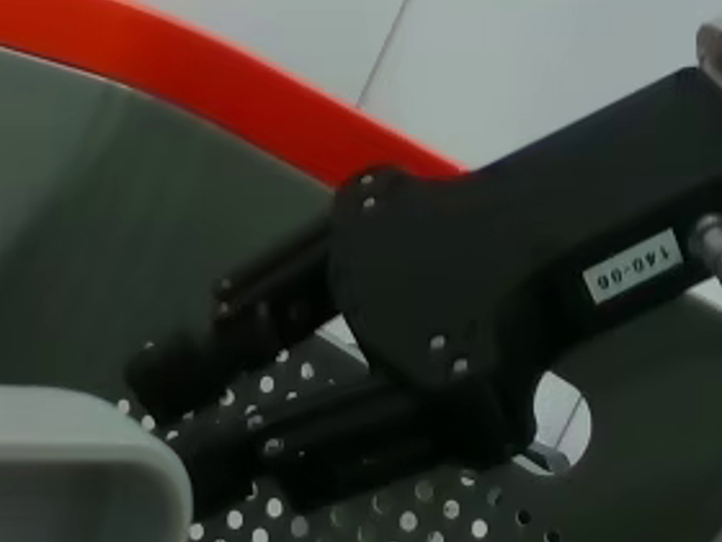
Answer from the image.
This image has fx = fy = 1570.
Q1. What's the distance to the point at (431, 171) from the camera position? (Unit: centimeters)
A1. 44.8

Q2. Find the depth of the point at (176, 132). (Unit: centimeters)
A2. 47.8

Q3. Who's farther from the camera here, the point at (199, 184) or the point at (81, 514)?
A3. point at (199, 184)

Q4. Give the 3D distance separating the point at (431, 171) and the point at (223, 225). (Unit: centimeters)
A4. 6.9

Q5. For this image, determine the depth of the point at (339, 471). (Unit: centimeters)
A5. 34.6

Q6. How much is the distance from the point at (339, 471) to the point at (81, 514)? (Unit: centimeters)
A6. 21.1

